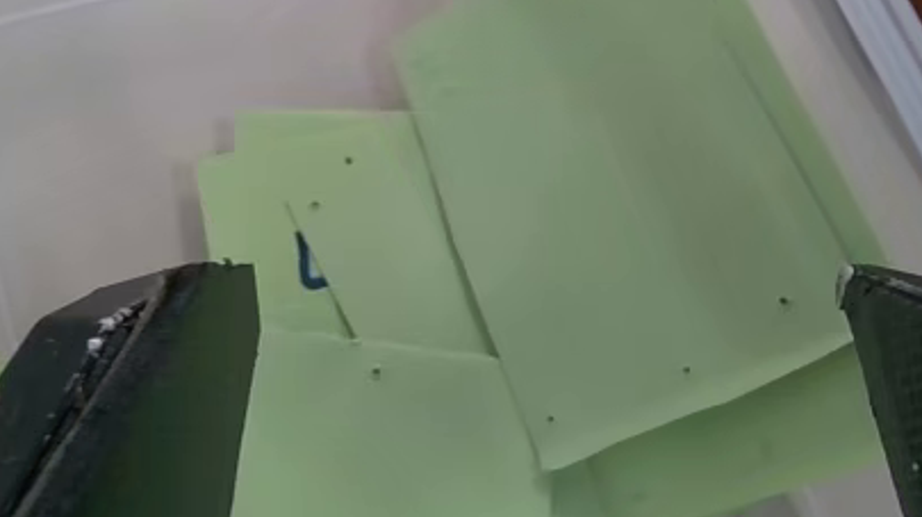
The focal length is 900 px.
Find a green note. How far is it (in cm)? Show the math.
Location: (652, 256)
Edges: (454, 235), (763, 111)
Size in the image = √((763 − 454)² + (235 − 111)²) = 333 px
Actual size ≈ 5.4 cm
Depth = focal length × actual size ÷ size in the image = 900 × 5.4 ÷ 333 = 14.6 cm
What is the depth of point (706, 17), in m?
0.15
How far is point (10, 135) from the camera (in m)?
0.15
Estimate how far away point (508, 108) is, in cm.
15.9
